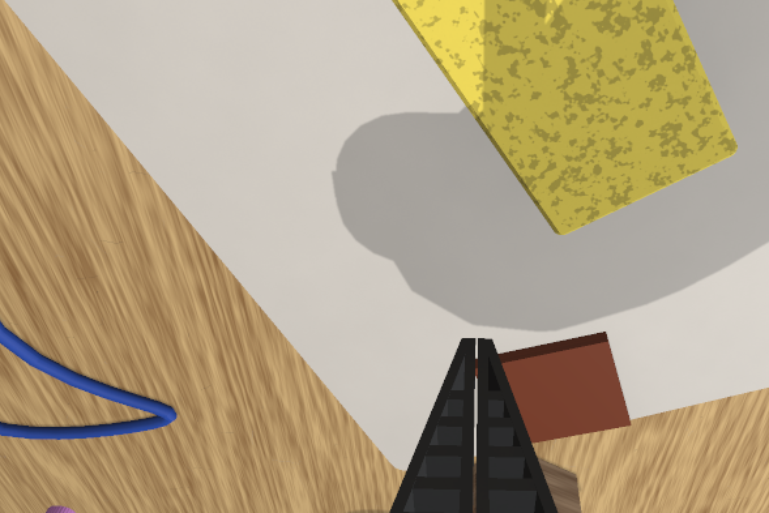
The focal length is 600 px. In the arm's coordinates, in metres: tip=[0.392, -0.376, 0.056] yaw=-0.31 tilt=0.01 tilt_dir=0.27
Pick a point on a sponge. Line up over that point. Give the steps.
Sponge: at (567, 50)
Where the gripper would land: (478, 128)
Gap right in the picture ≈ 0.026 m
Gap up in the picture ≈ 0.042 m
Picture right, in the arm's axes = (cos(yaw), sin(yaw)) = (cos(-0.31), sin(-0.31)) = (0.952, -0.305)
Picture up, in the arm's axes = (-sin(yaw), cos(yaw)) = (0.305, 0.952)
Move = gap right × picture right + gap up × picture up = 0.026 × (0.952, -0.305) + 0.042 × (0.305, 0.952) = (0.038, 0.032) m
Target = tip + move = (0.392, -0.376) + (0.038, 0.032) = (0.430, -0.344) m
Distance to move = √(0.038² + 0.032²) = 0.050 m
Lined up already (within 0.02 m)? 0.050 ≥ 0.02, so no
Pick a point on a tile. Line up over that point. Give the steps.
Tile: at (565, 388)
Where the gripper would land: (478, 128)
Gap right in the picture ≈ 0.045 m
Gap up in the picture ≈ -0.142 m
Picture right, in the arm's axes = (cos(yaw), sin(yaw)) = (cos(-0.31), sin(-0.31)) = (0.952, -0.305)
Picture up, in the arm's axes = (-sin(yaw), cos(yaw)) = (0.305, 0.952)
Move = gap right × picture right + gap up × picture up = 0.045 × (0.952, -0.305) + (-0.142) × (0.305, 0.952) = (0.000, -0.149) m
Target = tip + move = (0.392, -0.376) + (0.000, -0.149) = (0.392, -0.525) m
Distance to move = √(0.000² + (-0.149)²) = 0.149 m
Lined up already (within 0.02 m)? 0.149 ≥ 0.02, so no
